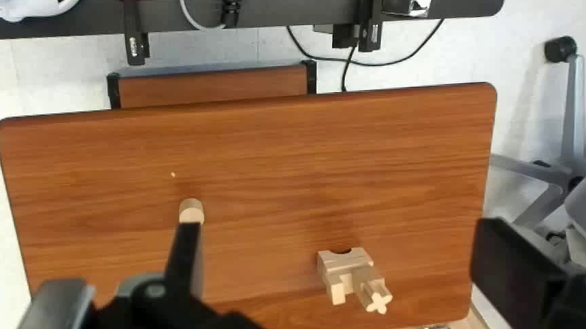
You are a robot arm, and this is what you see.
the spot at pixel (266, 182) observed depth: 61.7 cm.
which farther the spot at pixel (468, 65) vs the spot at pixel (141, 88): The spot at pixel (468, 65).
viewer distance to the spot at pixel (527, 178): 160.9 cm.
